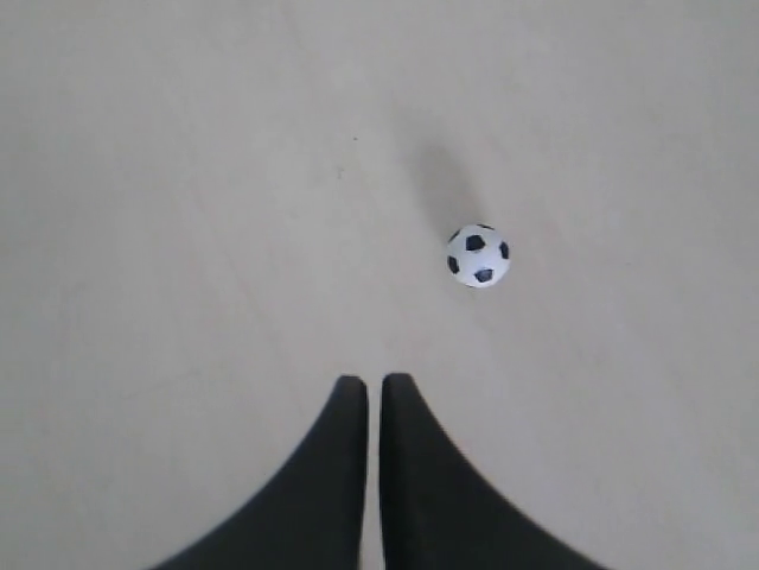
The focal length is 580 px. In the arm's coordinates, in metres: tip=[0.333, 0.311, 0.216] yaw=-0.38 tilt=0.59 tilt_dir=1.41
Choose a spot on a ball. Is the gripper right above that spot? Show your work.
Ball: at (478, 249)
Spot straight below the gripper: (422, 397)
Gap right in the image ~ 0.031 m
Gap up in the image ~ 0.076 m
Image right, in the arm's axes = (cos(yaw), sin(yaw)) = (cos(-0.38), sin(-0.38)) = (0.929, -0.371)
Image up, in the arm's axes = (-sin(yaw), cos(yaw)) = (0.371, 0.929)
Move = gap right * image right + gap up * image up = 0.031 * (0.929, -0.371) + 0.076 * (0.371, 0.929) = (0.057, 0.059) m
Goal = tip + move = (0.333, 0.311) + (0.057, 0.059) = (0.390, 0.370) m
Length of the move = sqrt(0.057**2 + 0.059**2) = 0.082 m
Lined up (within 0.02 m)? 0.082 >= 0.02, so no
